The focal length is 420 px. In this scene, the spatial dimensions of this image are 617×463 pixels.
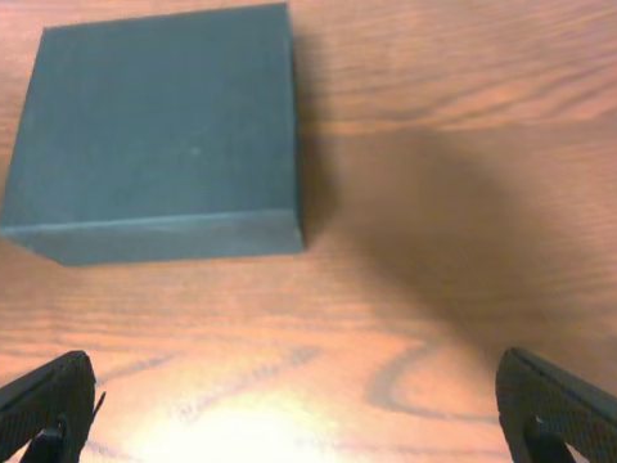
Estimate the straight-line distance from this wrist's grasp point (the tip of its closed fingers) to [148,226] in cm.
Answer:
19.8

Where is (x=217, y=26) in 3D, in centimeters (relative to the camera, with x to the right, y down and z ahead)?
(-6.9, -15.6, 31.3)

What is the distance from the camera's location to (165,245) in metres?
0.297

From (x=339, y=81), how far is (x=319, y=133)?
59 mm

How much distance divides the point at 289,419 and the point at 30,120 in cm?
28.7

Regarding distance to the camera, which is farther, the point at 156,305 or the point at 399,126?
the point at 399,126

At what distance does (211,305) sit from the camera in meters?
0.329

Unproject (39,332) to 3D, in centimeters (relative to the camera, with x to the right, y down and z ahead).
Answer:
(-22.0, 8.2, 32.8)

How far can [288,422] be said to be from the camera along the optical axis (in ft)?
0.977

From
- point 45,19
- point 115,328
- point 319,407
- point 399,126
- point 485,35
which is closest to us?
point 319,407

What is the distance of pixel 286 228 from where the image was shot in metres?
0.276

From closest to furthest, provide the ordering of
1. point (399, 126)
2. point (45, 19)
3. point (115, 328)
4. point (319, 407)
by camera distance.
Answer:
point (319, 407) → point (115, 328) → point (399, 126) → point (45, 19)

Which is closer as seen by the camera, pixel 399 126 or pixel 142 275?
pixel 142 275

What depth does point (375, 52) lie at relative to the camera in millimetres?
405

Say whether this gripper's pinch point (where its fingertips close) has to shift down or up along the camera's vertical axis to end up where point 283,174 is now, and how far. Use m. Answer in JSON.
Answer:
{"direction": "up", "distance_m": 0.071}

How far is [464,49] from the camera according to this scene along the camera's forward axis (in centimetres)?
40.0

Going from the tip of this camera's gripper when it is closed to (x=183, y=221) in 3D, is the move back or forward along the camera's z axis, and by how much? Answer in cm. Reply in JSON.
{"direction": "forward", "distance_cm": 16.6}

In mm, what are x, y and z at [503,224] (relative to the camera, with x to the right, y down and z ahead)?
(155, -6, 339)

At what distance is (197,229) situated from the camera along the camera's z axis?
26.9 centimetres

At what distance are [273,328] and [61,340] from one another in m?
0.173

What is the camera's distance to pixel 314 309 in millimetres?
324

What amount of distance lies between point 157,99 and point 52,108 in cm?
8.0

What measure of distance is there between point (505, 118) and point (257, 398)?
0.312m

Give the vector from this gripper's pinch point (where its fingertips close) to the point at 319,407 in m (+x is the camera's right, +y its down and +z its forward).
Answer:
(0.012, 0.092, 0.205)

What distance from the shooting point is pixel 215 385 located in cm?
30.9

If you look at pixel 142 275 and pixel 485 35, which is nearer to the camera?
pixel 142 275

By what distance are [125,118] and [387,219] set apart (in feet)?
0.702
